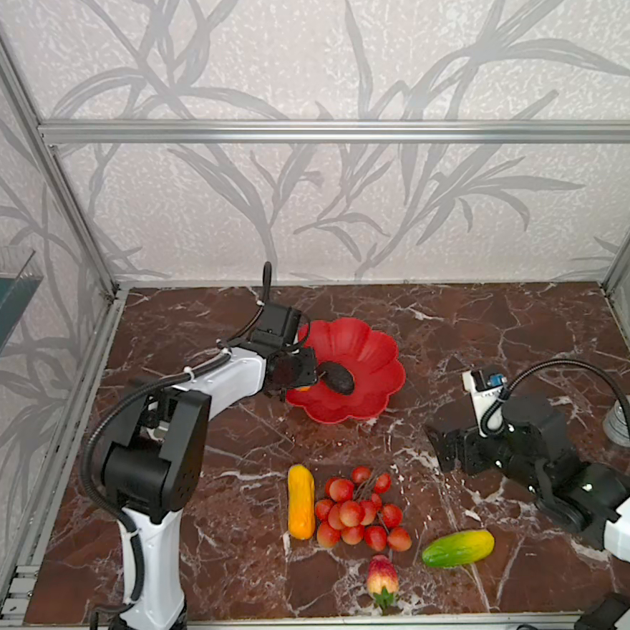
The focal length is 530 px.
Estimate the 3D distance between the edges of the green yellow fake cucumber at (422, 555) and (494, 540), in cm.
11.9
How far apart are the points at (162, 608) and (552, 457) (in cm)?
49.2
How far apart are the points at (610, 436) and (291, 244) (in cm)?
75.7
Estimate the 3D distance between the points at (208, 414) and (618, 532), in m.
0.44
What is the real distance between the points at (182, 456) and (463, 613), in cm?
53.3
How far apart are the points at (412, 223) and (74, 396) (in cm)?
80.9
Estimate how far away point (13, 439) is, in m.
0.93
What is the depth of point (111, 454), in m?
0.55
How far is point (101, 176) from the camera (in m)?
1.05
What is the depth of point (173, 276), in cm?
126.1
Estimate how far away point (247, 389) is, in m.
0.71
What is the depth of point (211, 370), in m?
0.64
